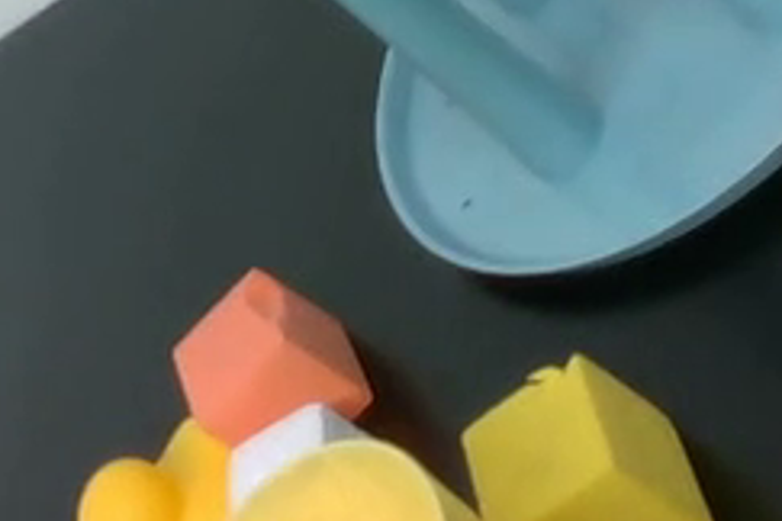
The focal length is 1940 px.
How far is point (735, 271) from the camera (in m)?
0.46
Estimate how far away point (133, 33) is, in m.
0.77
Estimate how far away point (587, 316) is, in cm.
48.3
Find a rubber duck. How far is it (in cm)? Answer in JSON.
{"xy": [156, 516], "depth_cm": 52.7}
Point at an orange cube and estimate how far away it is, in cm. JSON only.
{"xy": [268, 355], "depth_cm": 51.0}
